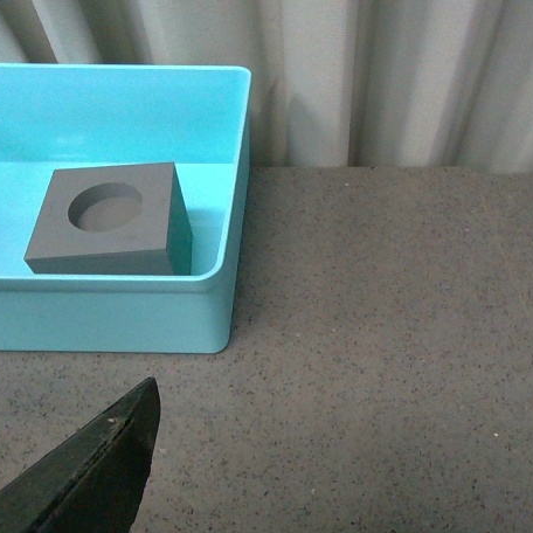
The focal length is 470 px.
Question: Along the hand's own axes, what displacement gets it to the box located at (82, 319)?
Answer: 15.0 cm to the left, 9.7 cm down, 16.9 cm forward

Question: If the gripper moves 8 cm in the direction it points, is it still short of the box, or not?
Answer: yes

